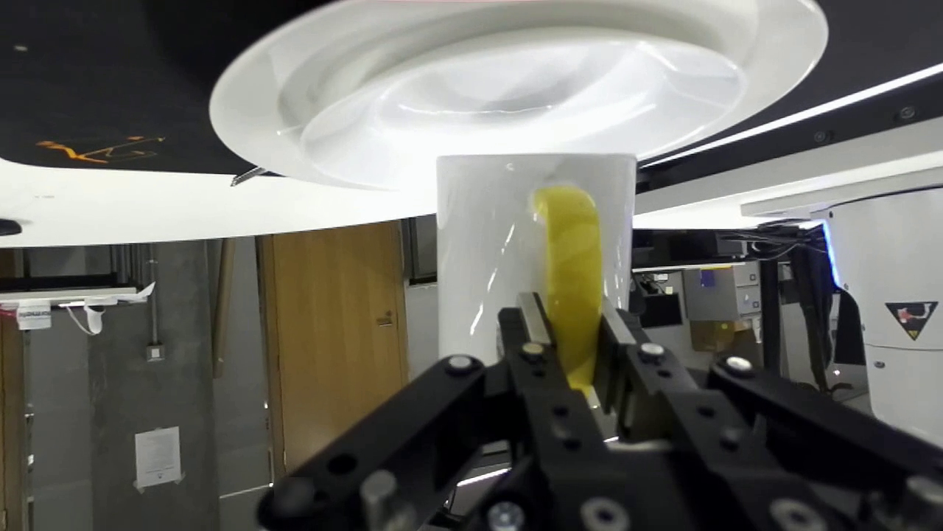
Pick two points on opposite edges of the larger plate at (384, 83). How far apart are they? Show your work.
Actual size ≈ 22.5 cm
Edge pixels: (212, 94), (782, 94)
Apparent size = 782 - 212 = 570 px
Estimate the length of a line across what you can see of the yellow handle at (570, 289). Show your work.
Actual size ≈ 1.7 cm
Edge pixels: (545, 292), (602, 286)
Apparent size = √((602 - 545)² + (292 - 286)²) = 57 px
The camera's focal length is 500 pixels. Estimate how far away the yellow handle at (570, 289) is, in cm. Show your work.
Depth = focal length · actual size / apparent size = 500 · 1.7 / 57 = 14.9 cm
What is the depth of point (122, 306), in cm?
280.1
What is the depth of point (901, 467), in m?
0.086
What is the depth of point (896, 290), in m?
0.468
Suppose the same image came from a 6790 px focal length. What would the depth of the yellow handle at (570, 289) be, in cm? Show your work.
Depth = focal length · actual size / apparent size = 6790 · 1.7 / 57 = 202.5 cm
